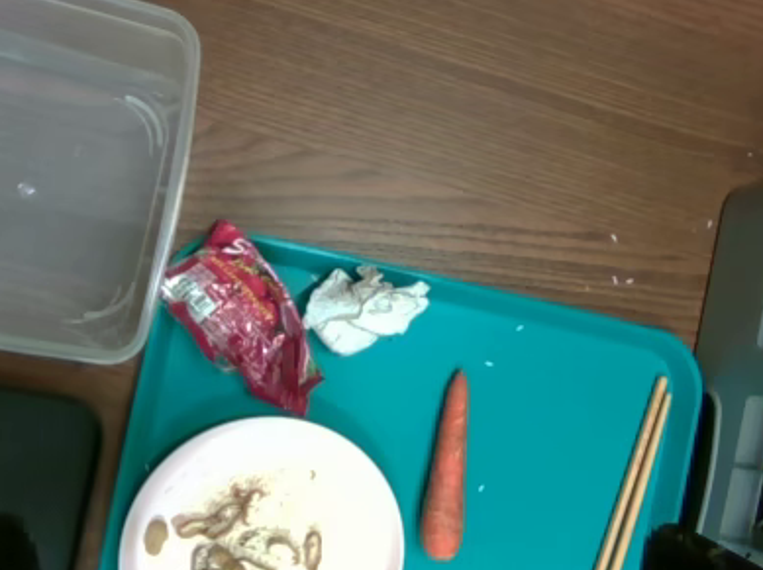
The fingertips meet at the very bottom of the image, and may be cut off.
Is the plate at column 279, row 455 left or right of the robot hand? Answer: left
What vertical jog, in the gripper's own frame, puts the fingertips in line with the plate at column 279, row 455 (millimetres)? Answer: 196 millimetres down
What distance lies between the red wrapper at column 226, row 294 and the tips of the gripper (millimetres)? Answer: 323 millimetres
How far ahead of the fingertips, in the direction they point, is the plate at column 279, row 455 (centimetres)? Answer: 27.4 centimetres
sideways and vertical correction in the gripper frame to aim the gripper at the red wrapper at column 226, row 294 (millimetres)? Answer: 72 millimetres left, 90 millimetres down
